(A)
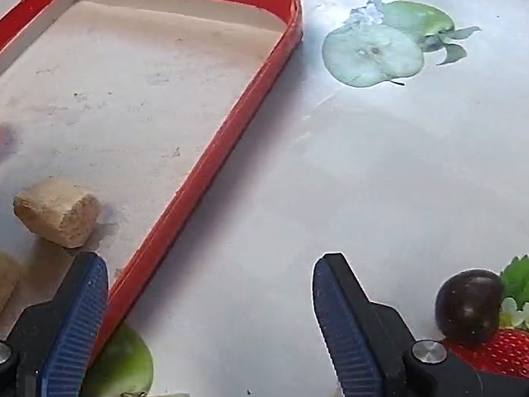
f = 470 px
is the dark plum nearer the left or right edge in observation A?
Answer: right
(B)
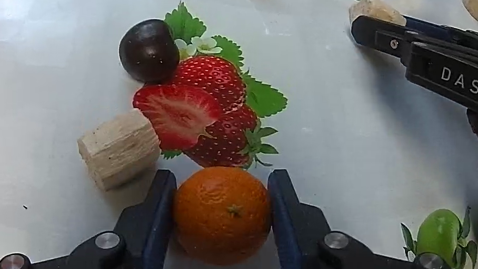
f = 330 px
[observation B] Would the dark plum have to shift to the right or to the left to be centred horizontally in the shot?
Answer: right
